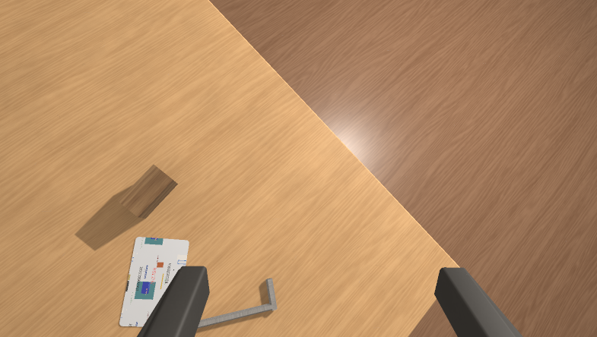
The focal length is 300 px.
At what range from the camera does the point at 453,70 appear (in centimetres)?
152.6

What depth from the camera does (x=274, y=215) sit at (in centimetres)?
35.1

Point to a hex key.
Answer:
(245, 311)

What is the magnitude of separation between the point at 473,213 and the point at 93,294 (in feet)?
4.798

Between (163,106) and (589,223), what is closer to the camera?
(163,106)

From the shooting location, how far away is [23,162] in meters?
0.314

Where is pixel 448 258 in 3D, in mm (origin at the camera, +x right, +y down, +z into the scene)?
(186, 112, 380)

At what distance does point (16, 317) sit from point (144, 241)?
12.6cm

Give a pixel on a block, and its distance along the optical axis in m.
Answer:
[147, 192], 0.305 m

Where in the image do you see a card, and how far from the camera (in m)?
(150,276), 0.313 m

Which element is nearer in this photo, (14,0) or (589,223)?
(14,0)

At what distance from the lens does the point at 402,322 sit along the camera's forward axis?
0.353 m

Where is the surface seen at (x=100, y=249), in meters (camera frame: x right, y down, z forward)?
(-0.203, 0.083, 0.310)

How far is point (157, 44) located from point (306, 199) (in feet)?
0.858

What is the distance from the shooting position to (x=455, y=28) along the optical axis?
158.7cm

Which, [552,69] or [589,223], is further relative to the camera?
[552,69]

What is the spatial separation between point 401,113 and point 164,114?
4.110 ft

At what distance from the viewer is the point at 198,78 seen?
0.368 m

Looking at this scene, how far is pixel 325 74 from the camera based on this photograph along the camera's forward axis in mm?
1383

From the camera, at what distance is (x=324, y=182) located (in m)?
0.371
